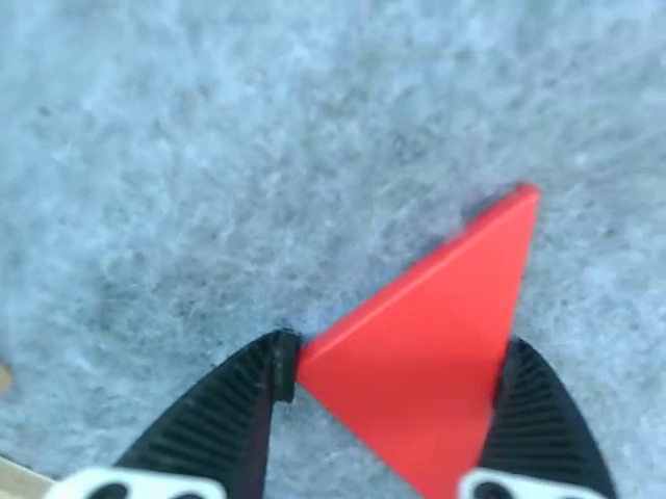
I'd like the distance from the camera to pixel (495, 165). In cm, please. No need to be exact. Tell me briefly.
Somewhere near 10 cm.
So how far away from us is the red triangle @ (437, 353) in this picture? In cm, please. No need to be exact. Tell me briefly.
About 10 cm from the camera.
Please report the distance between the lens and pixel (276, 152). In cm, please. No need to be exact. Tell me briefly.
About 10 cm from the camera.
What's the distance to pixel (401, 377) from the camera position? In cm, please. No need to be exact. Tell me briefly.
Approximately 11 cm.
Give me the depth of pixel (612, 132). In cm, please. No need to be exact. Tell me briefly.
9 cm.
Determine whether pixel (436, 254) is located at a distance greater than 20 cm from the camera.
No.
